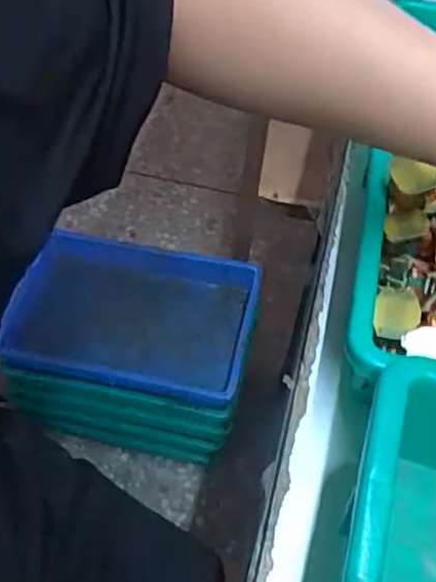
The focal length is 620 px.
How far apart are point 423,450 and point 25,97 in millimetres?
258

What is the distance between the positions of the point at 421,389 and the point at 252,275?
736 millimetres

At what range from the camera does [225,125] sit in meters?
1.720

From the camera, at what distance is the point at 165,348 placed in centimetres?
95.7

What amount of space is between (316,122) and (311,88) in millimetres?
21

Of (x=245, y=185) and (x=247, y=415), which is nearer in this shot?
(x=247, y=415)

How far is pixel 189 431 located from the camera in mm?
993

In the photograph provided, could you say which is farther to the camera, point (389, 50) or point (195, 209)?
point (195, 209)

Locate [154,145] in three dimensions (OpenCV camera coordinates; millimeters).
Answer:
(-160, -362, 1577)

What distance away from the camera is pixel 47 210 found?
28.8 cm

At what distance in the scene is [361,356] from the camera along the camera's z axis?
0.313 m

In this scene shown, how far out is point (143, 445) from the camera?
107.4cm

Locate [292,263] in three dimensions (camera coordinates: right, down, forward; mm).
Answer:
(168, -61, 1406)

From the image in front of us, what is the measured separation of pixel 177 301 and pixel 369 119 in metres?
0.743

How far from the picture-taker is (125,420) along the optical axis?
1017 millimetres

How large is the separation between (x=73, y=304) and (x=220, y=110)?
892mm

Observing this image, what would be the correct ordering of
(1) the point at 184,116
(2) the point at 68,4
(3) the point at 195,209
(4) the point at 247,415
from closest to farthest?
(2) the point at 68,4 → (4) the point at 247,415 → (3) the point at 195,209 → (1) the point at 184,116

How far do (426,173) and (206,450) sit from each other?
0.757 m

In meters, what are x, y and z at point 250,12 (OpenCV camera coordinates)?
(0.015, -0.127, 0.294)

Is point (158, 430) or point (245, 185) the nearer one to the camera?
point (158, 430)

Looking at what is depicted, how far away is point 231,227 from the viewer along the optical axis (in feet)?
4.813

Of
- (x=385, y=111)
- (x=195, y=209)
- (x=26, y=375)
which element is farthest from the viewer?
(x=195, y=209)

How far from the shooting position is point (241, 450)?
43.09 inches
